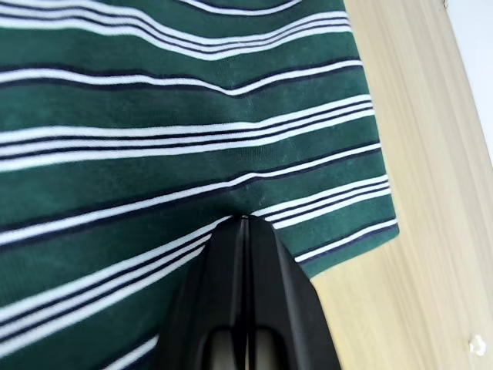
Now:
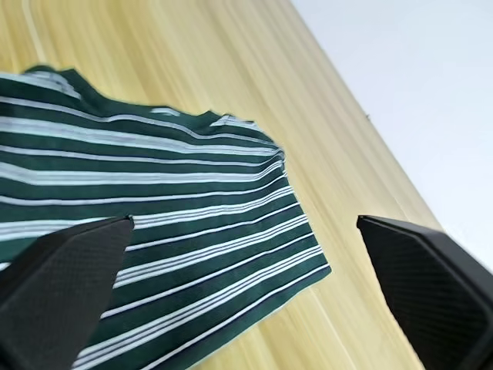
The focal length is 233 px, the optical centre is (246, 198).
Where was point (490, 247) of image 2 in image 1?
out of view
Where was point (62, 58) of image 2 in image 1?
out of view
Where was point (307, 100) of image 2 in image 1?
out of view
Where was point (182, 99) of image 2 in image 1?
out of view
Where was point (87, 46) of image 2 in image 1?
out of view
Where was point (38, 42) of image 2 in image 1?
out of view
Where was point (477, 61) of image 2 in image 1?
out of view
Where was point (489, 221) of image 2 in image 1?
out of view
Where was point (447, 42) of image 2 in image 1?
out of view
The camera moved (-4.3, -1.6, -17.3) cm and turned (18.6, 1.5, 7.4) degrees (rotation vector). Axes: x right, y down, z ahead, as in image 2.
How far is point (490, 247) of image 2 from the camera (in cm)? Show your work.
Match in image 1: out of view, so can't triangulate
Estimated depth ≈ 61.1 cm
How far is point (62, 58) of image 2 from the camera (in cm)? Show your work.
Match in image 1: out of view, so can't triangulate
Estimated depth ≈ 20.2 cm
